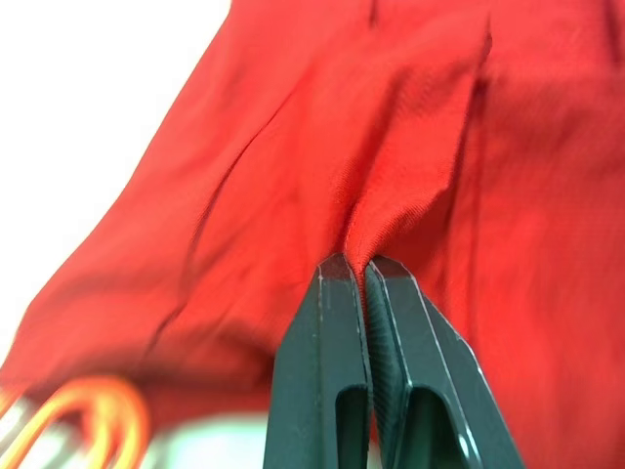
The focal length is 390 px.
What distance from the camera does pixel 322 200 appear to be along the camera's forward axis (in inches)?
4.08

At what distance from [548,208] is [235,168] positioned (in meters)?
0.092

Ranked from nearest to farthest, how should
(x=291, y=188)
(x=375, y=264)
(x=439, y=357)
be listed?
(x=439, y=357)
(x=375, y=264)
(x=291, y=188)

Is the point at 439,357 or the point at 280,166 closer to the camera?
the point at 439,357

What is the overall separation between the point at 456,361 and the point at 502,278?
44mm

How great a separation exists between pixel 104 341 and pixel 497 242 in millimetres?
110

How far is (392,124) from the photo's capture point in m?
0.108

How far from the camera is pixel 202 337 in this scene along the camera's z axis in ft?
0.328

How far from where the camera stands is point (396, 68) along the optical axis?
0.112 metres

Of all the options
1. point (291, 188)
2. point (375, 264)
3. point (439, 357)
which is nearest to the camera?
point (439, 357)

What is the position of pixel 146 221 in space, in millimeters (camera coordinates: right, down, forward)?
(-52, -4, 119)

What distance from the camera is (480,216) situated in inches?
4.14

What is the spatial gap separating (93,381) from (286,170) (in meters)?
0.080

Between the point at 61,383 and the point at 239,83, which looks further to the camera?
the point at 239,83

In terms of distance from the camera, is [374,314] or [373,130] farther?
[373,130]

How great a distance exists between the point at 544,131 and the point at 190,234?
0.104 metres

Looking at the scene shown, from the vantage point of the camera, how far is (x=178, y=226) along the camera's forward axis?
0.379 ft

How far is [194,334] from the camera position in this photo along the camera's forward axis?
0.101 meters

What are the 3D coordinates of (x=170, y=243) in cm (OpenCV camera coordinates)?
(-4.2, 0.3, 11.4)

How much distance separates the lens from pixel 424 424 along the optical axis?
0.059 m

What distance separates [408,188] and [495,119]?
0.034 m

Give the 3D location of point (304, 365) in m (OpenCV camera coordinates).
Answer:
(-0.001, 0.021, 0.062)

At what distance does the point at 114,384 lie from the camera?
0.337 ft
